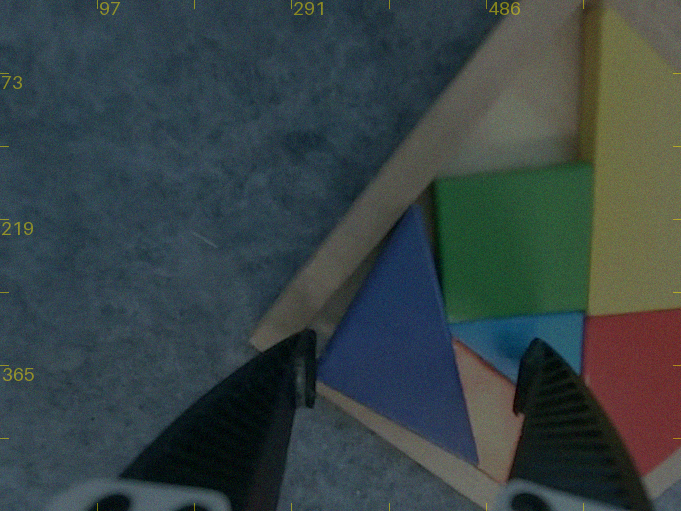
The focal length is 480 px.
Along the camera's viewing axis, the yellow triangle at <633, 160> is 11 cm out.
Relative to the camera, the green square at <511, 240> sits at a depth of 11 cm.
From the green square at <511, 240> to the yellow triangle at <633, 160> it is 3 cm.
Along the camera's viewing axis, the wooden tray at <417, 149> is 11 cm out.
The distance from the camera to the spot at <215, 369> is 14 cm.
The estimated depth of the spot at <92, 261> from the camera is 13 cm.
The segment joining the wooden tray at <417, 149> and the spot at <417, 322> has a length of 4 cm.
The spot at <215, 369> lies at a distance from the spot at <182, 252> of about 4 cm.
